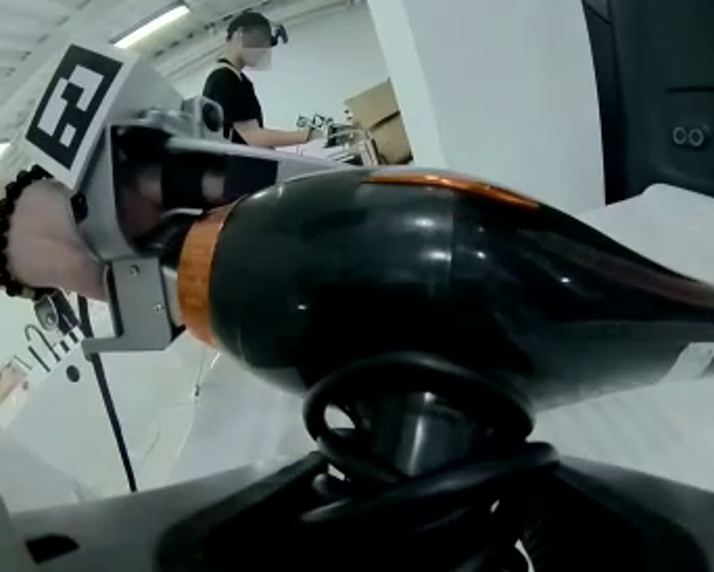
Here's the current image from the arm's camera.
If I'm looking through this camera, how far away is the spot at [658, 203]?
8.7 in.

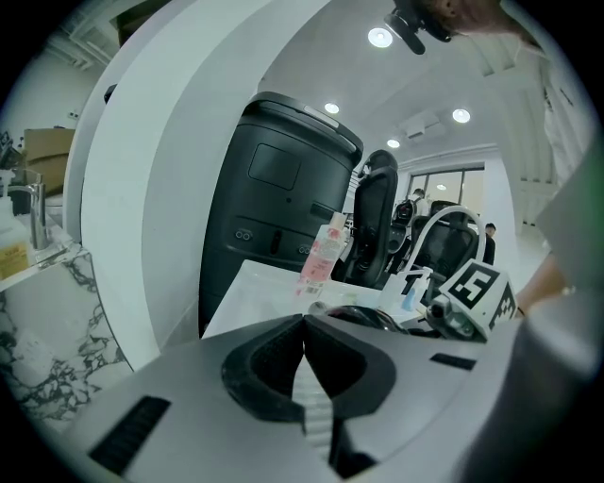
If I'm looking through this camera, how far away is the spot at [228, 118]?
10.1 in.

